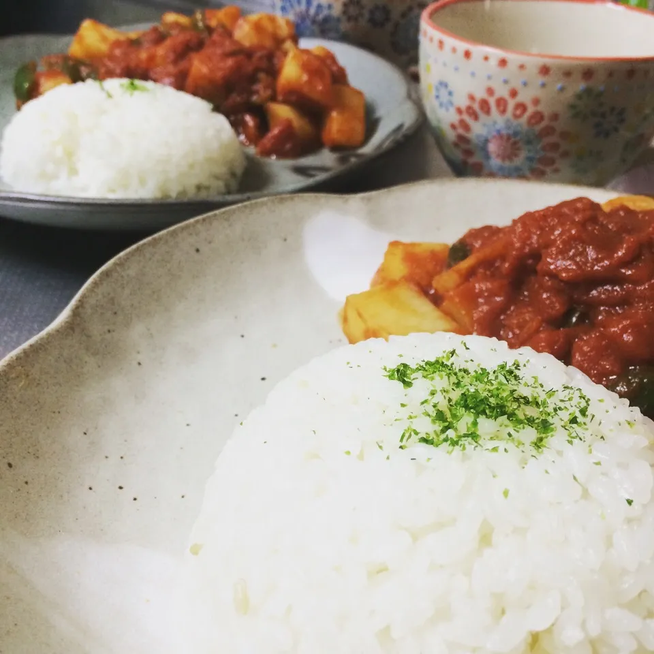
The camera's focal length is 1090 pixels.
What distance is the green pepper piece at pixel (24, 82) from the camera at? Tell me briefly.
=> About 16.3 inches from the camera.
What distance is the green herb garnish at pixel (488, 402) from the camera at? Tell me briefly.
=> About 9.5 inches from the camera.
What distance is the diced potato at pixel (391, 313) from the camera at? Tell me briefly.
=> About 11.5 inches from the camera.
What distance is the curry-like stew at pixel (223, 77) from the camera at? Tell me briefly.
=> About 16.3 inches from the camera.
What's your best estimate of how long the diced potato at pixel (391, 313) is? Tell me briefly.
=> close to 1.2 inches
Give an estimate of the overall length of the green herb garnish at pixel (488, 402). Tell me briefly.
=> I make the green herb garnish at pixel (488, 402) about 1.8 inches.
